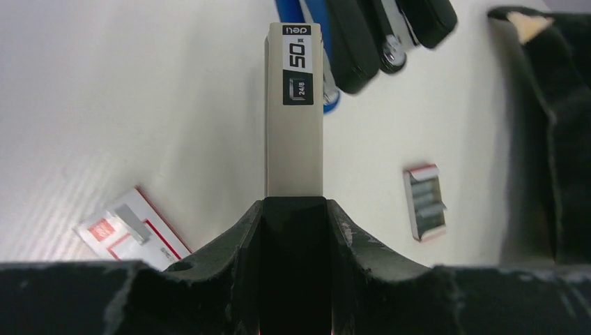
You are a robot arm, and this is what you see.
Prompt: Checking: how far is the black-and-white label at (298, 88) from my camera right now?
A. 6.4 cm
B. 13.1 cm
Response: B. 13.1 cm

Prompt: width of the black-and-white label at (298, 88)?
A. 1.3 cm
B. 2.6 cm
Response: A. 1.3 cm

